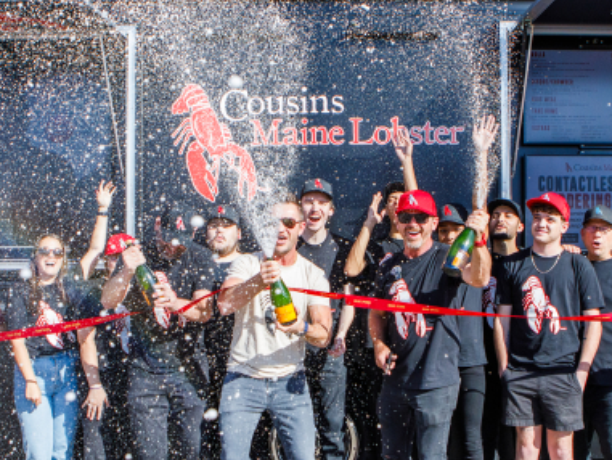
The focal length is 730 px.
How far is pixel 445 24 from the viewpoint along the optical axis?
4374 mm

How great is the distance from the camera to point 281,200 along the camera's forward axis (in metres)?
4.36

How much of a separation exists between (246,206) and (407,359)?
133 cm

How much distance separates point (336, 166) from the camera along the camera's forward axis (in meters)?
4.37

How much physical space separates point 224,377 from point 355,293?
3.00 feet

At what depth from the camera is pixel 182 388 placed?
12.8ft

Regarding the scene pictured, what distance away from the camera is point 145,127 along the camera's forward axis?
14.4ft

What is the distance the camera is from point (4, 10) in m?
4.24

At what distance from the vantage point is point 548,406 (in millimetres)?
3786

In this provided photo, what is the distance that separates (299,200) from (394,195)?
0.56 m

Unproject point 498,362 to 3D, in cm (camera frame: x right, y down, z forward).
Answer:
(108, 74, 400)

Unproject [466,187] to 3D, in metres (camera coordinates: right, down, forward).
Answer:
(0.97, -0.26, 4.34)

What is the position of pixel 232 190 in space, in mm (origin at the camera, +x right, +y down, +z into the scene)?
(-436, -232, 4338)

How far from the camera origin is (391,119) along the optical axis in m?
4.36

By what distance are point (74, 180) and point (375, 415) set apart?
230 centimetres

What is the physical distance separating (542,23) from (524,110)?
0.55 metres

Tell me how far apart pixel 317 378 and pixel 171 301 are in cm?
98

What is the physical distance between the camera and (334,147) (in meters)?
4.37
